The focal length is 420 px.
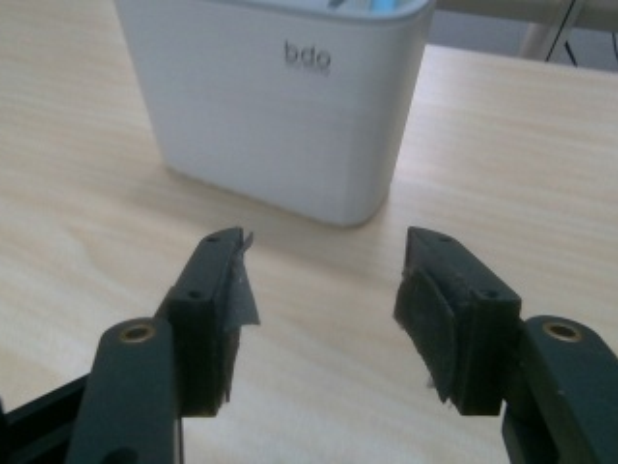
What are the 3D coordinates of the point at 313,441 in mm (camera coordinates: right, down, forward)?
(2, 79, 159)

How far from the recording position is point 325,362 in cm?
18.1

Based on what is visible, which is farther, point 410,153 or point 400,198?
point 410,153

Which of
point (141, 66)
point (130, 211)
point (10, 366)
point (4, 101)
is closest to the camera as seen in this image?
point (10, 366)

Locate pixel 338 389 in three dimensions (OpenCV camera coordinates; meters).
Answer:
(0.012, 0.065, 0.173)

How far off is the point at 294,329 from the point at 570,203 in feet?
0.608

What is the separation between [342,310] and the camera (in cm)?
20.0

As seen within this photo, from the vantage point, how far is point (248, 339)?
187 millimetres

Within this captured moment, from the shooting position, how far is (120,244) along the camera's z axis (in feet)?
0.735

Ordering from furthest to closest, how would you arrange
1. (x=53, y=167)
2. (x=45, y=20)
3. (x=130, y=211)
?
(x=45, y=20) → (x=53, y=167) → (x=130, y=211)

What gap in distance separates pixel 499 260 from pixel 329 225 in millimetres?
91

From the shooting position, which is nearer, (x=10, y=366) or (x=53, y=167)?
(x=10, y=366)

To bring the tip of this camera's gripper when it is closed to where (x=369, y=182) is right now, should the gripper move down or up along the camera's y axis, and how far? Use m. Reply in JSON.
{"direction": "up", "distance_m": 0.031}

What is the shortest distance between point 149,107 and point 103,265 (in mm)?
92

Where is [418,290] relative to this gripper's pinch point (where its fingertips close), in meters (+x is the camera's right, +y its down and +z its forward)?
(0.021, 0.006, -0.020)

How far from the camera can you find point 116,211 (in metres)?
0.241

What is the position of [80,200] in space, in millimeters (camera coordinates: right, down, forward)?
(-139, -19, 248)

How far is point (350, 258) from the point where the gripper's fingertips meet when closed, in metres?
0.111

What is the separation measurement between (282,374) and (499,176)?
0.622 ft

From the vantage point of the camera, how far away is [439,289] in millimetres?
85

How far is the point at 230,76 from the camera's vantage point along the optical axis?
19.3 cm

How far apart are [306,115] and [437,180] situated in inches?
4.58

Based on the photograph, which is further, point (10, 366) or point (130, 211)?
point (130, 211)

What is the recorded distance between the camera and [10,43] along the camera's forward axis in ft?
1.328

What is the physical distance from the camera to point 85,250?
0.221 metres

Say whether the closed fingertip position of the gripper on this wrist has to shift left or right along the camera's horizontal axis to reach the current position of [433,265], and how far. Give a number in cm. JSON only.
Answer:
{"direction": "right", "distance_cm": 2.3}

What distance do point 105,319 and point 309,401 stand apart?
102mm
